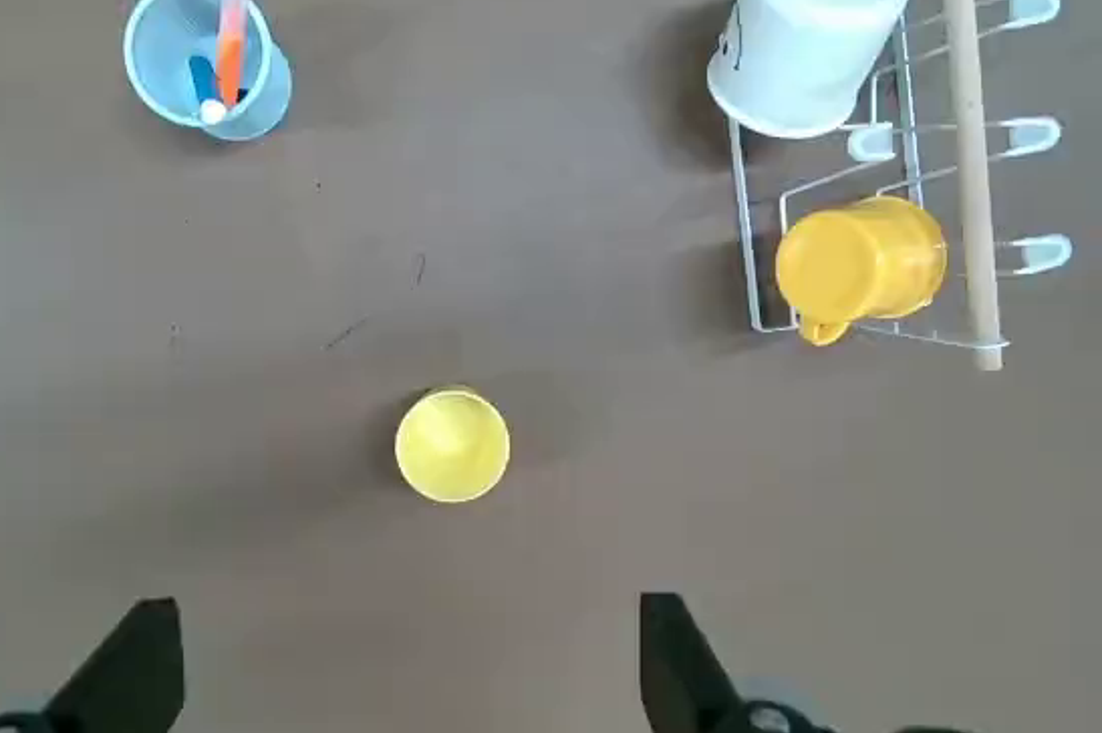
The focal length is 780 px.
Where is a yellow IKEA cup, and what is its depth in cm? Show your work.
Pixel: (867, 260)
Endpoints: (783, 292), (942, 234)
Size in the image = sqrt((942 - 783)**2 + (292 - 234)**2) = 169 px
Physical size ~ 9.6 cm
Distance = focal length * physical size / size in the image = 780 * 9.6 / 169 = 44.3 cm
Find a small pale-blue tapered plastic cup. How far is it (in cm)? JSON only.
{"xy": [172, 25], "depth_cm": 49.8}
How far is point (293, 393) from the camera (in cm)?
59.5
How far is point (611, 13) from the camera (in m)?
0.565
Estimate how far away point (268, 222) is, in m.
0.580
